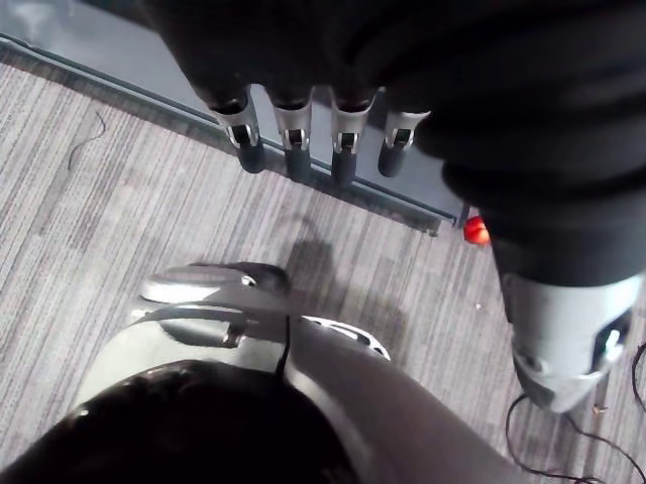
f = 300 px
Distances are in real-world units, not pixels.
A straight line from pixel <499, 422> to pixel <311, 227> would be 55 centimeters long.
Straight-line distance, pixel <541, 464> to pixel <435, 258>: 48 centimeters.
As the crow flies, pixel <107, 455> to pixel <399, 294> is 56 centimeters.
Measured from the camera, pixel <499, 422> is 63 centimeters away.
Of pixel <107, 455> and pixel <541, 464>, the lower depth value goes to pixel <107, 455>.
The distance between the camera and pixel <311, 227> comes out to 60 centimeters.
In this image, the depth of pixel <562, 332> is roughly 8 centimeters.
